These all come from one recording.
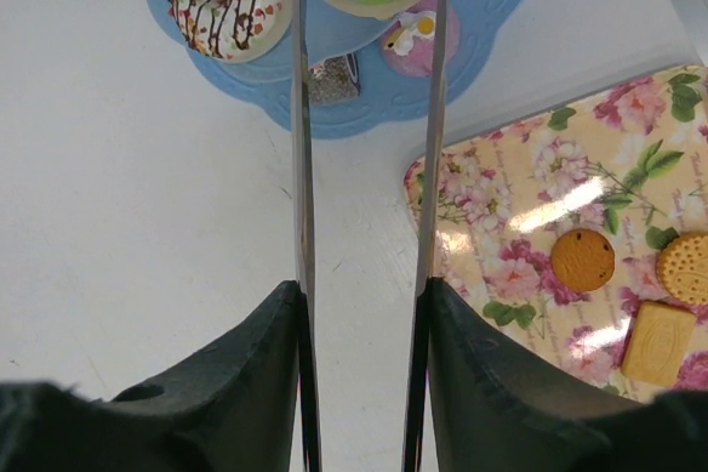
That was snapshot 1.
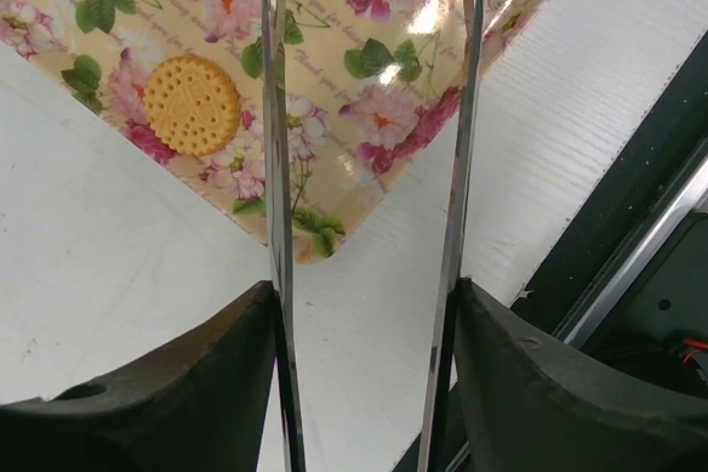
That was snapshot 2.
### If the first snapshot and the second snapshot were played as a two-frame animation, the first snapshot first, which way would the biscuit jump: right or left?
left

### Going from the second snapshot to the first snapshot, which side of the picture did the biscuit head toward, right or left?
right

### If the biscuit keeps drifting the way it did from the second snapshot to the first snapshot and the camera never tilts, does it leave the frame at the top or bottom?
bottom

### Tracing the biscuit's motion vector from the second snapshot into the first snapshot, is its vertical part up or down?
down

